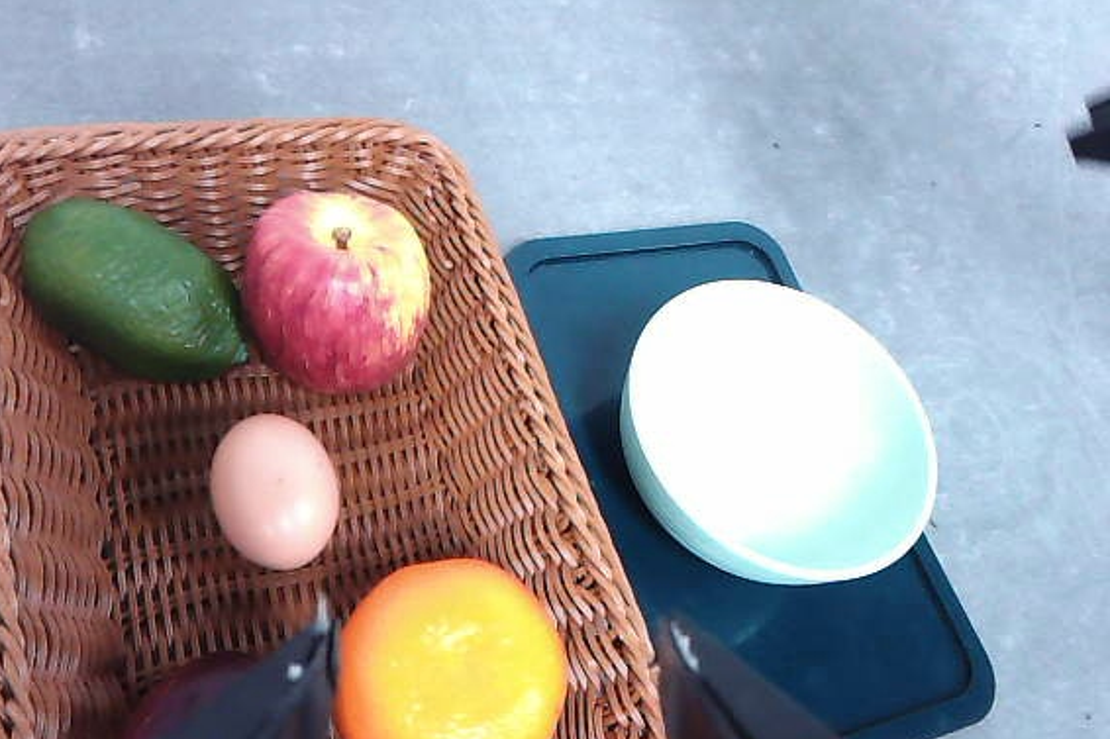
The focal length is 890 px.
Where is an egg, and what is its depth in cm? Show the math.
Pixel: (271, 481)
Endpoints: (274, 416), (274, 569)
Span in pixels = 569 - 416 = 153 px
Physical span ≈ 5.5 cm
Depth = focal length * physical span / span in pixels = 890 * 5.5 / 153 = 32.0 cm
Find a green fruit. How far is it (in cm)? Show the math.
Pixel: (114, 279)
Endpoints: (100, 352), (174, 232)
Span in pixels = sqrt((174 - 100)^2 + (352 - 232)^2) = 141 px
Physical span ≈ 5.1 cm
Depth = focal length * physical span / span in pixels = 890 * 5.1 / 141 = 32.2 cm
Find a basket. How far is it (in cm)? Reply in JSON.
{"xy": [104, 577], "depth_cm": 31.3}
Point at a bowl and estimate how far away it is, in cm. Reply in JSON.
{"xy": [781, 449], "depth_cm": 42.3}
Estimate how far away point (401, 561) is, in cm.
35.5
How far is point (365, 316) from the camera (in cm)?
32.2
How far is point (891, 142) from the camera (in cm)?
56.8
